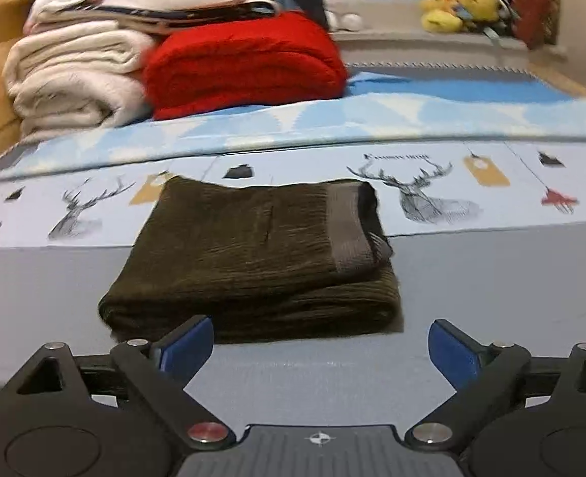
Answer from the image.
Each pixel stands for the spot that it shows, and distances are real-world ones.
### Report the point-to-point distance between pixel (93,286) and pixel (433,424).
approx. 19.9 inches

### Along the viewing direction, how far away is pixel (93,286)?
approx. 18.3 inches

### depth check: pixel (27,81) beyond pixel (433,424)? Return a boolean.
true

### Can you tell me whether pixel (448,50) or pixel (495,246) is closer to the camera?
pixel (495,246)

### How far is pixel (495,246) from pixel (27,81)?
approx. 55.8 inches

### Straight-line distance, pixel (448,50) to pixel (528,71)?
approx. 14.0 inches

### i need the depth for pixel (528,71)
approx. 48.0 inches

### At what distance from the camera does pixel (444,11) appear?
approx. 49.3 inches

